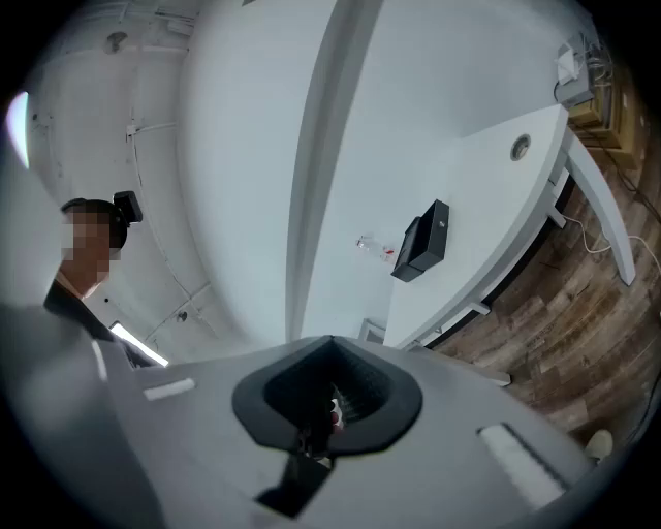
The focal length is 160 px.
1. Need the farther of the bottle located at (377,247) and the box located at (423,241) from the camera.
The bottle
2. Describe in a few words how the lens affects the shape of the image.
Strong fisheye distortion, dark corners
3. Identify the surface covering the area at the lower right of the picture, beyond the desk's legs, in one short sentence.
It is a brown wood-plank floor.
4. Checking: how far is point (377,290) from my camera right now?
Approximately 111.2 cm
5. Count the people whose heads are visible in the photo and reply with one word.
One
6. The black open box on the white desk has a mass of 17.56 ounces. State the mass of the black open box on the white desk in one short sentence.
The black open box has a mass of 17.56 ounces.
